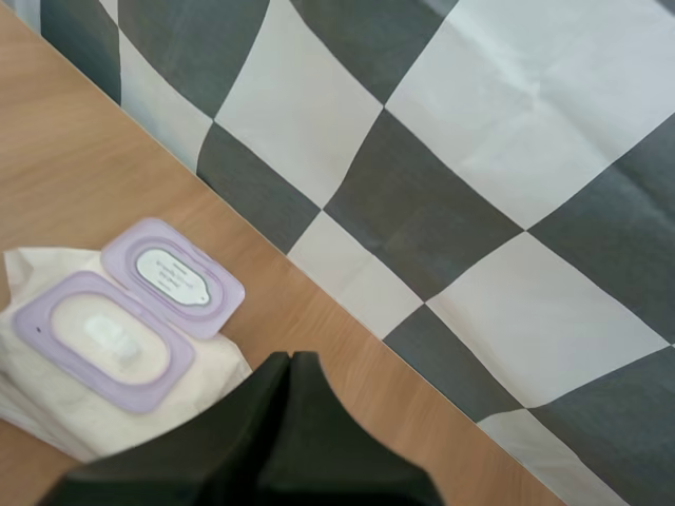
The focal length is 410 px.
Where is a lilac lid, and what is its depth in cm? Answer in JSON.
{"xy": [151, 258], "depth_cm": 34.0}
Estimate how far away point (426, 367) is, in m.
0.495
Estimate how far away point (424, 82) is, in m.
0.315
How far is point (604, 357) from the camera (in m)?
0.369
